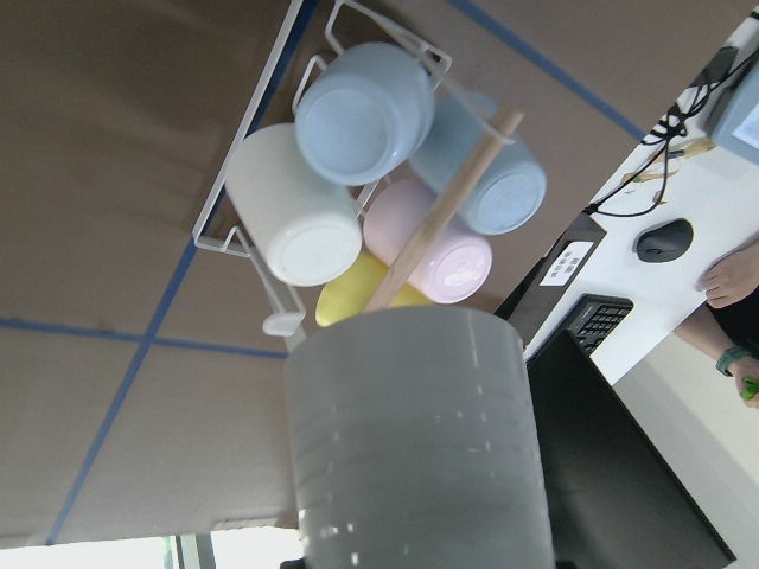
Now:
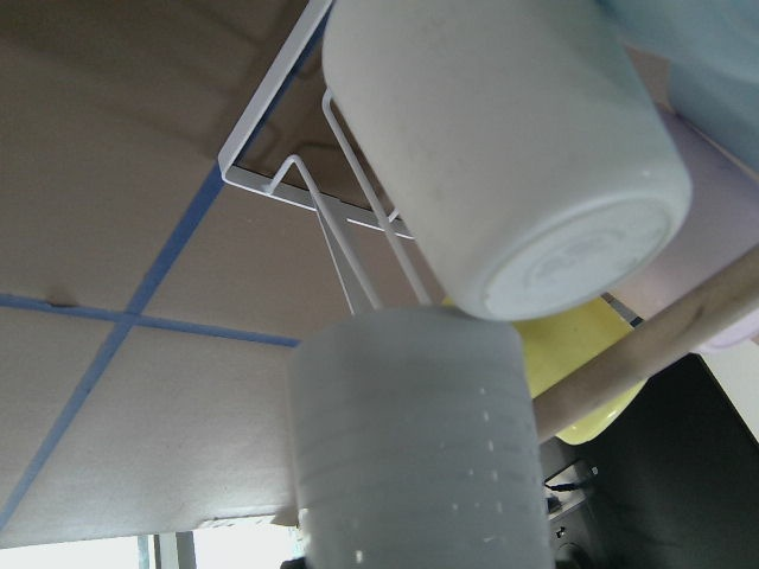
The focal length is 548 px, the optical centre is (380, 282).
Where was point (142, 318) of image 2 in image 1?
[156, 339]
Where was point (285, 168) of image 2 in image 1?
[231, 234]
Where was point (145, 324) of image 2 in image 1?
[158, 343]
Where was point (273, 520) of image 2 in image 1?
[275, 523]
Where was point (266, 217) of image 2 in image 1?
[226, 265]
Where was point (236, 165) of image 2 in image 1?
[203, 235]
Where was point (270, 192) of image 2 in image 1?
[225, 249]
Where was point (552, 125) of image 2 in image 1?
[287, 206]
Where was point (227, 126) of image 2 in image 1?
[195, 214]
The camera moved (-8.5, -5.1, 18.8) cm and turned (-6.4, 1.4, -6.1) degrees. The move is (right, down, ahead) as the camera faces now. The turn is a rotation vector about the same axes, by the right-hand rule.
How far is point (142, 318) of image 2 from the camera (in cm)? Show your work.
Same point in image 1: (156, 339)
Lens distortion: small
Without the rotation = (156, 339) rotated by (6.4, -1.4, 6.1) degrees = (139, 253)
Disparity in y = 253 - 318 = -65 px
Pixels from centre = 253 - 282 = -29 px
Depth = (focal length · move down - pixels from centre · move ahead) / disparity = (548 · (-5.1) - (-29) · 18.8) / (-65) = (-2794.8 - (-545.2)) / (-65) = -2249.6 / (-65) = 34.6 cm
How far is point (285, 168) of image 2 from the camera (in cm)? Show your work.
Same point in image 1: (231, 234)
Lens distortion: small
Without the rotation = (231, 234) rotated by (6.4, -1.4, 6.1) degrees = (223, 154)
Disparity in x = 223 - 285 = -62 px
Pixels from centre = 223 - 380 = -157 px
Depth = (focal length · move right - pixels from centre · move ahead) / disparity = (548 · (-8.5) - (-157) · 18.8) / (-62) = (-4658 - (-2951.6)) / (-62) = -1706.4 / (-62) = 27.5 cm
